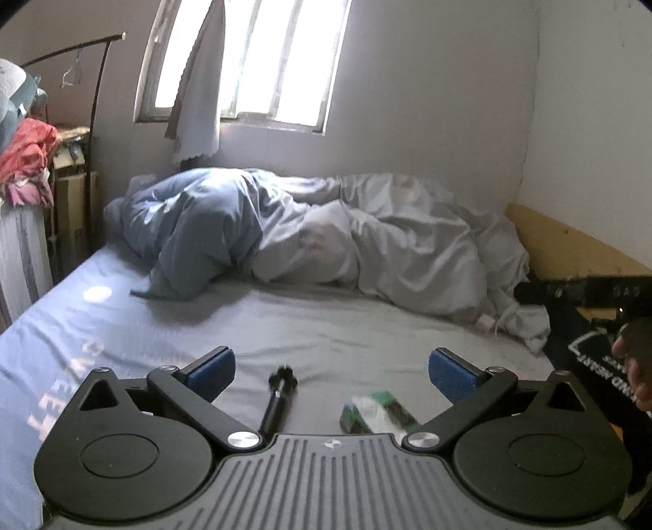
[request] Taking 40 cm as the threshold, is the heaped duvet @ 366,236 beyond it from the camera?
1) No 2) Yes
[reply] 2)
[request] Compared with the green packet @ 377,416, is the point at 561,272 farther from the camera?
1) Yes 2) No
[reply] 1)
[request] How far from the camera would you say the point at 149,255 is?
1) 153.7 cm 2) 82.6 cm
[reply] 2)
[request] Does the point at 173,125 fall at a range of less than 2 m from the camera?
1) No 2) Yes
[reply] 2)
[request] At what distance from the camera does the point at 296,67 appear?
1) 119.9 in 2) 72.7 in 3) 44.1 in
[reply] 3)
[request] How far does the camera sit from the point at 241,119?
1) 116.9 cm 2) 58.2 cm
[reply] 1)
